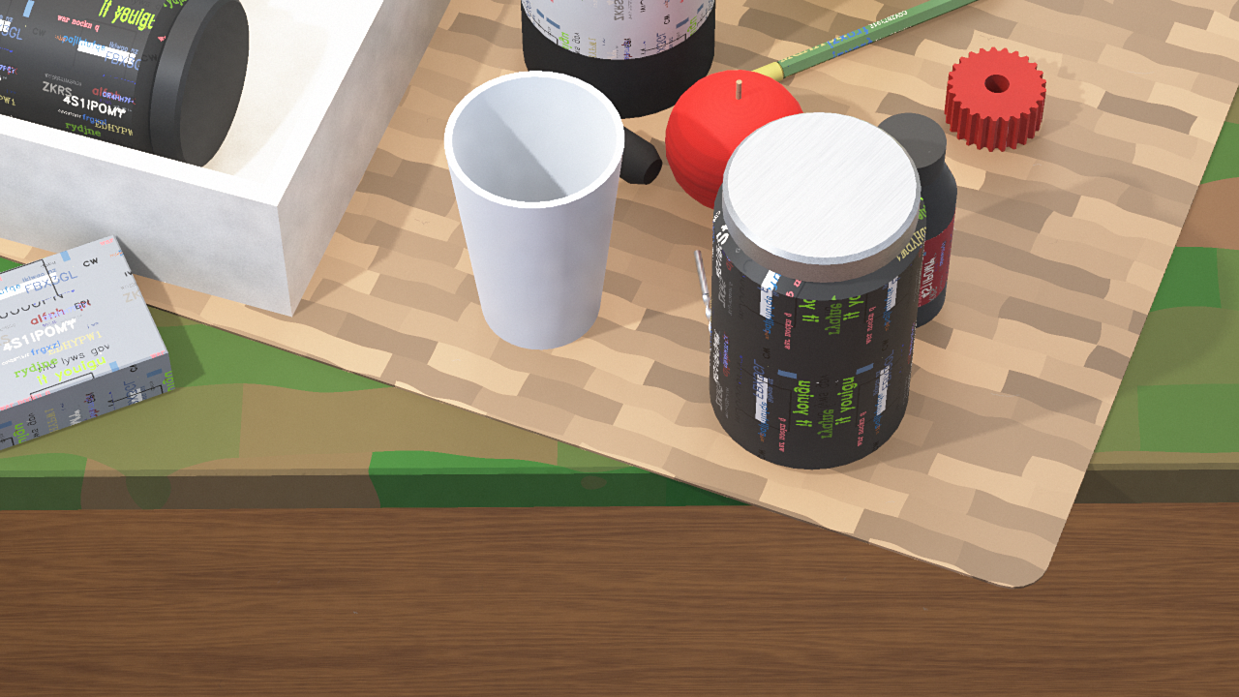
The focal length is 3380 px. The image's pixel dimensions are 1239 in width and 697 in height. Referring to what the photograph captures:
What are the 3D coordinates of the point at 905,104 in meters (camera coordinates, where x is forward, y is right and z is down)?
(1.526, 0.129, -0.110)

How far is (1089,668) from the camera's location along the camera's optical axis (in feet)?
7.058

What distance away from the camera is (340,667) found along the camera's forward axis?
2.156 m

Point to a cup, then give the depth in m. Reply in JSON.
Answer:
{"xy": [536, 161], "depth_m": 1.428}

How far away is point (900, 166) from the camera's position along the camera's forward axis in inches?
52.03

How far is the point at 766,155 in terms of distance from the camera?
1325mm

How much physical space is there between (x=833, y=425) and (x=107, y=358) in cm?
30.3

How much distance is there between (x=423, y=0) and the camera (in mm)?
1523

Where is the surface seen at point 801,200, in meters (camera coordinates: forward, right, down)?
(1.311, 0.071, -0.057)

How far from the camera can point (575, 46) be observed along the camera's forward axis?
1490 millimetres

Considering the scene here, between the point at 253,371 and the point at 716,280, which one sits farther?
the point at 253,371

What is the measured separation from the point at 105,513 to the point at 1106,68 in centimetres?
92.0

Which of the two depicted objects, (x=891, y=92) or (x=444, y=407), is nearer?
(x=444, y=407)

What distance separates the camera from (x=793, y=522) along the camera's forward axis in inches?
87.42

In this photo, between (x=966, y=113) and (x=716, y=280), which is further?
(x=966, y=113)

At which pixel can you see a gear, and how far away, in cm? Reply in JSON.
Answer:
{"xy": [995, 99], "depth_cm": 150.0}

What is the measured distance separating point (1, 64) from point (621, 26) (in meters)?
0.268

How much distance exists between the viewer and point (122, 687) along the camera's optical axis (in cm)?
214.8

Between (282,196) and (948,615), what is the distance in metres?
0.884
